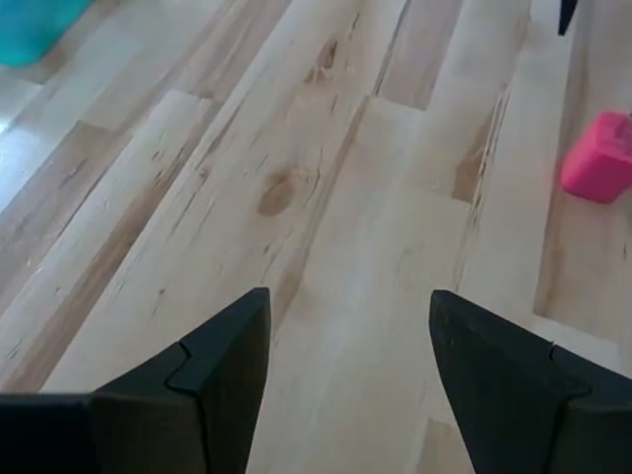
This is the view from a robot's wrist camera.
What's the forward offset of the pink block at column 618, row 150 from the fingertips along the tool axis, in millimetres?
approx. 134 millimetres
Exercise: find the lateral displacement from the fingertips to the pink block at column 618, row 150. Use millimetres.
right: 155 millimetres
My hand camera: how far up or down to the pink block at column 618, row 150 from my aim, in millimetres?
up: 23 millimetres
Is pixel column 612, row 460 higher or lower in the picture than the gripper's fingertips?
lower
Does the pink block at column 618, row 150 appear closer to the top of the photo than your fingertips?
yes
